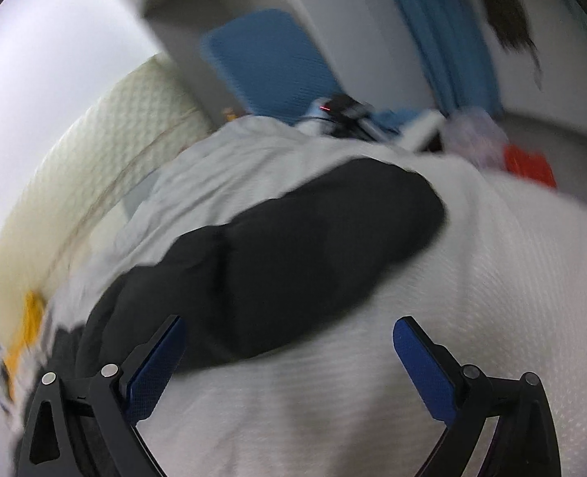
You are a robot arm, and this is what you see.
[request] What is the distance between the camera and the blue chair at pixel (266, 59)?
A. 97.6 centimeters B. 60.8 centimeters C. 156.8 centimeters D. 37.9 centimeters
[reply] B
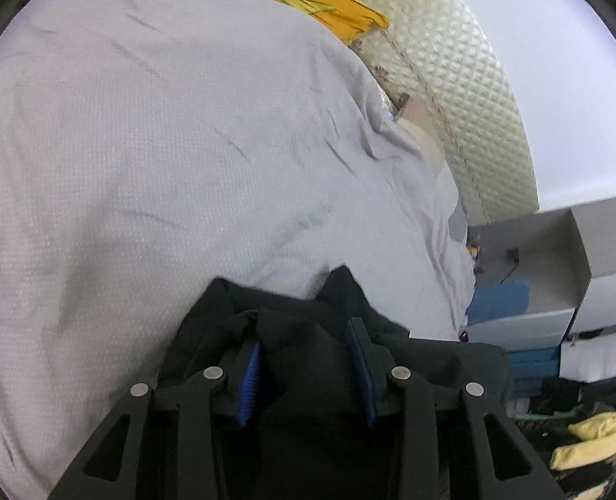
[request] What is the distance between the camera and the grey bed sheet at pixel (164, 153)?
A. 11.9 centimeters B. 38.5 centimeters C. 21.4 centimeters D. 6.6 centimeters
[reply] C
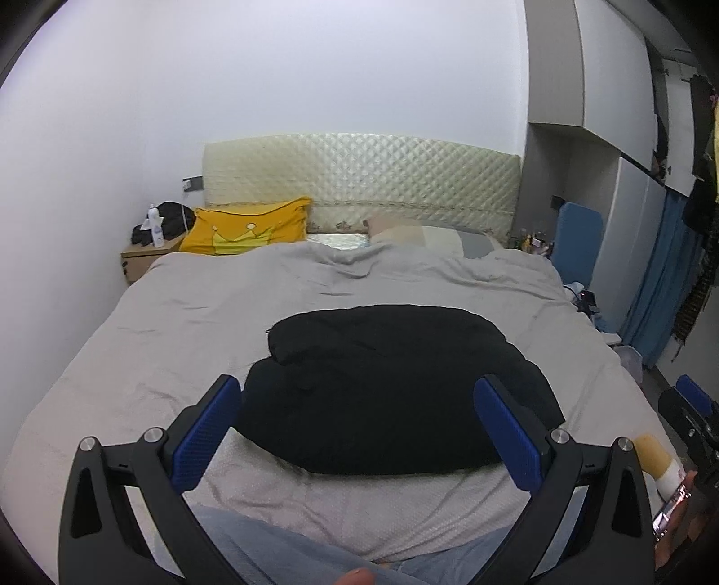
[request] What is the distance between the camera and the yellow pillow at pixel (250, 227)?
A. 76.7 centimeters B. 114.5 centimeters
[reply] B
